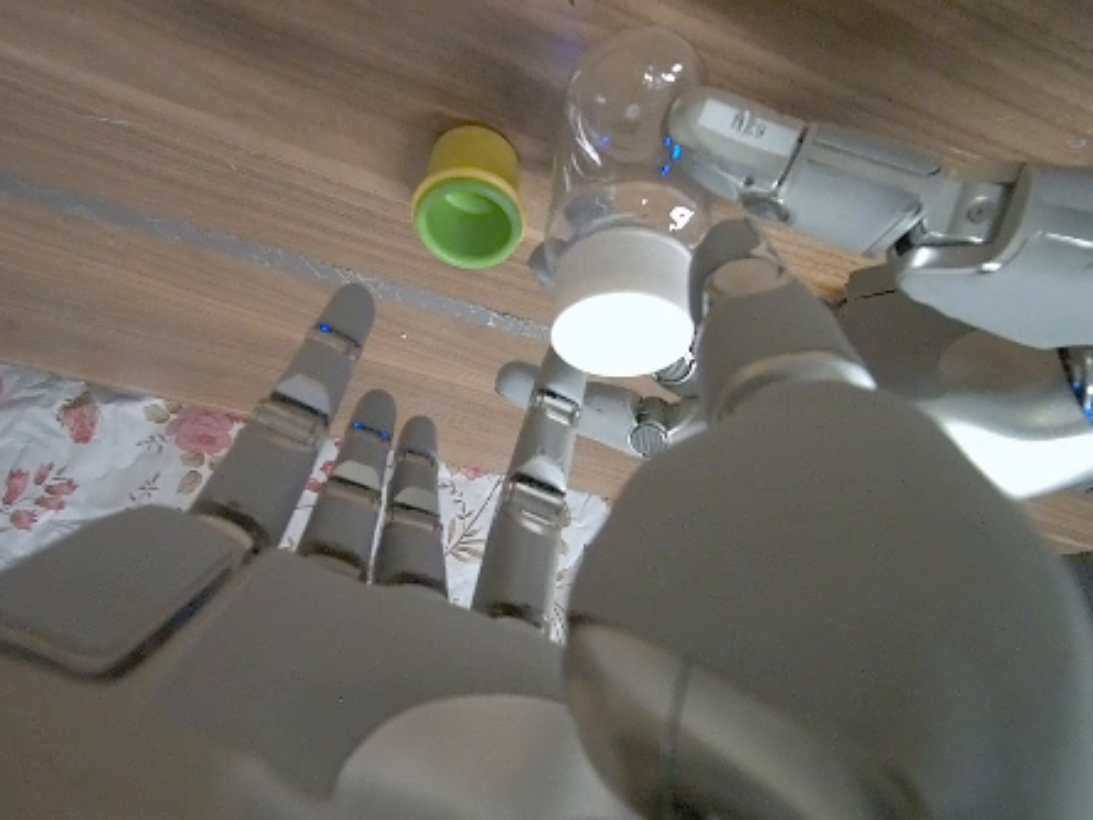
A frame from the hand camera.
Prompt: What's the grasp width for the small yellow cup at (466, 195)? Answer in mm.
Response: approx. 46 mm

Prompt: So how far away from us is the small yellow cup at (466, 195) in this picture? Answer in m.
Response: approx. 0.256 m

